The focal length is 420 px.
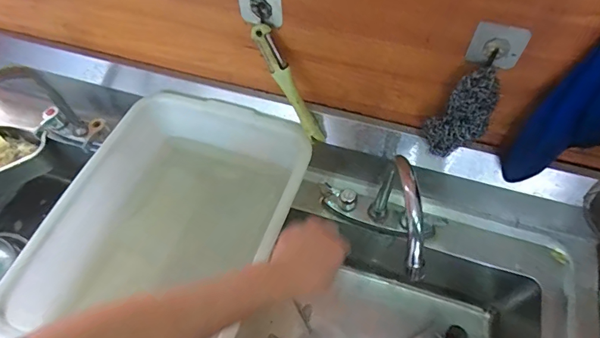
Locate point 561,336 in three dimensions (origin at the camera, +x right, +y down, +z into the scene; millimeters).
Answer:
(351, 226, 564)

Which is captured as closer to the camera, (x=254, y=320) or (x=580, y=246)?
(x=580, y=246)

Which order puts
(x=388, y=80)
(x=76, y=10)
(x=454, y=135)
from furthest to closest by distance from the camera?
(x=76, y=10)
(x=388, y=80)
(x=454, y=135)

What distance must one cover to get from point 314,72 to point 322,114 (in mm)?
68

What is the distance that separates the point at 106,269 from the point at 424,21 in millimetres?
549

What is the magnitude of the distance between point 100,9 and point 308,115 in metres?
0.372

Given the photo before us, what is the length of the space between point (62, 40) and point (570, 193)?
0.796m

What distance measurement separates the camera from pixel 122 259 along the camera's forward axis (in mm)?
619

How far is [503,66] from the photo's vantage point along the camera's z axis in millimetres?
494

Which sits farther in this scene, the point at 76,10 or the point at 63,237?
the point at 76,10

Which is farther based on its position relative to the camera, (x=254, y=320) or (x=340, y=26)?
(x=254, y=320)

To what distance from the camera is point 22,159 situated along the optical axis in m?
0.741

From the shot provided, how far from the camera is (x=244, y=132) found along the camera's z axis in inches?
28.02

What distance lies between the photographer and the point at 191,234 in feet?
2.189

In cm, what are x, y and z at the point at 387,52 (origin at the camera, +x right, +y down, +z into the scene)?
(11.9, -15.9, 57.0)

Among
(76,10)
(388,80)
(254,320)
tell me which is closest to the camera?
(388,80)

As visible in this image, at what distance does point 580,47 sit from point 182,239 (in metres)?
0.580

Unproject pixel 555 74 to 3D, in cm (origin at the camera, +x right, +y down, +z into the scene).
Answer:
(28.9, -10.7, 47.4)

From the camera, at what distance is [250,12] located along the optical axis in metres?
0.537

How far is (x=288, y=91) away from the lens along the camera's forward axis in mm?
581

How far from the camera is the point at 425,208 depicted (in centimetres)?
67.1

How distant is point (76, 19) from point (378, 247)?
0.647 m

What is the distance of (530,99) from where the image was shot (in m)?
0.514
